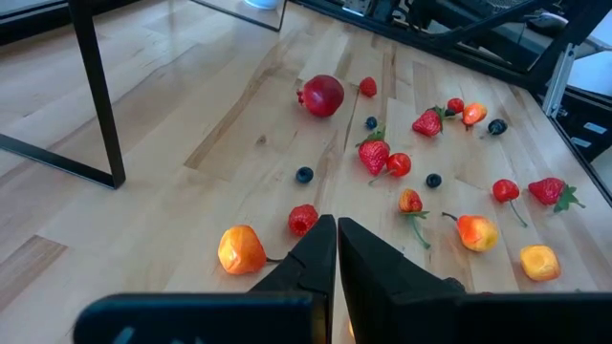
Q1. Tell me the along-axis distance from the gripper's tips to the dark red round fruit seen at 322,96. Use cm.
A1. 27 centimetres along the approach axis.

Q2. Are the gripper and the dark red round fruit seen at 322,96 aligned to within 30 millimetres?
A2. yes

